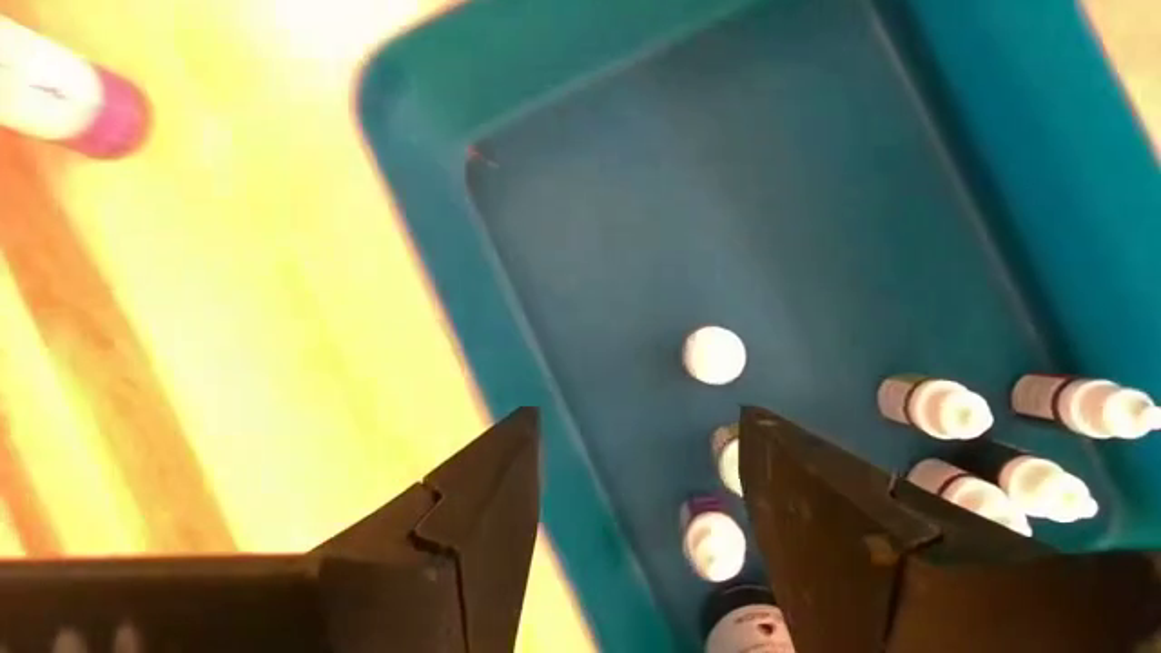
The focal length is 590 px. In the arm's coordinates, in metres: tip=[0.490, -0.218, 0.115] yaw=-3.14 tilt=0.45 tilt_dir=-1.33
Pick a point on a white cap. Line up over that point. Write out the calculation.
White cap: pixel (715, 350)
Where the gripper would land: (651, 400)
Error right in the image: about 0.020 m
Error up in the image: about 0.017 m
Image right, in the arm's axes = (cos(yaw), sin(yaw)) = (cos(-3.14), sin(-3.14)) = (-1.000, -0.002)
Image up, in the arm's axes = (-sin(yaw), cos(yaw)) = (0.002, -1.000)
Move = error right * image right + error up * image up = 0.020 * (-1.000, -0.002) + 0.017 * (0.002, -1.000) = (-0.020, -0.017) m
Goal = tip + move = (0.490, -0.218) + (-0.020, -0.017) = (0.470, -0.235) m
Distance to move = sqrt((-0.020)^2 + (-0.017)^2) = 0.026 m
Lined up to begin with (within 0.02 m)? 0.026 >= 0.02, so no
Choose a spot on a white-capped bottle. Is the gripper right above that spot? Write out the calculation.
White-capped bottle: pixel (1102, 409)
Where the gripper would land: (651, 400)
Error right in the image: about 0.131 m
Error up in the image: about 0.000 m
Image right, in the arm's axes = (cos(yaw), sin(yaw)) = (cos(-3.14), sin(-3.14)) = (-1.000, -0.002)
Image up, in the arm's axes = (-sin(yaw), cos(yaw)) = (0.002, -1.000)
Move = error right * image right + error up * image up = 0.131 * (-1.000, -0.002) + 0.000 * (0.002, -1.000) = (-0.131, 0.000) m
Goal = tip + move = (0.490, -0.218) + (-0.131, 0.000) = (0.359, -0.218) m
Distance to move = sqrt((-0.131)^2 + 0.000^2) = 0.131 m
Lined up (within 0.02 m)? 0.131 >= 0.02, so no
